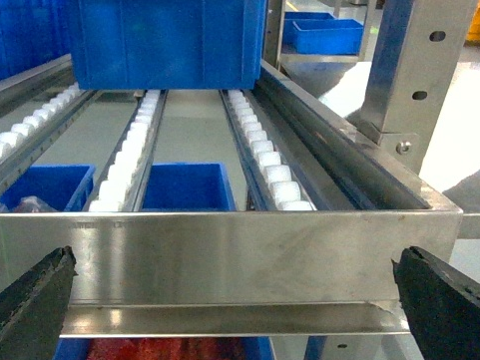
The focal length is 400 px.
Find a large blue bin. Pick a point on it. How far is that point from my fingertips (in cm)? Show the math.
Where the fingertips would meet: pixel (232, 258), depth ≈ 10.1 cm
Large blue bin: pixel (180, 37), depth ≈ 65.5 cm
Ahead = object depth − fingertip depth = 65.5 − 10.1 = 55.4 cm
Right of the fingertips ≈ -3.7 cm
Down from the fingertips ≈ -23.7 cm
Total distance = √(ahead² + right² + down²) = √(55.4² + (-3.7)² + (-23.7)²) = 60.4 cm
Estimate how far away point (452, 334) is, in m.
0.080
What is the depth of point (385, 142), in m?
0.352
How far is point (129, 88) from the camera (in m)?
0.695
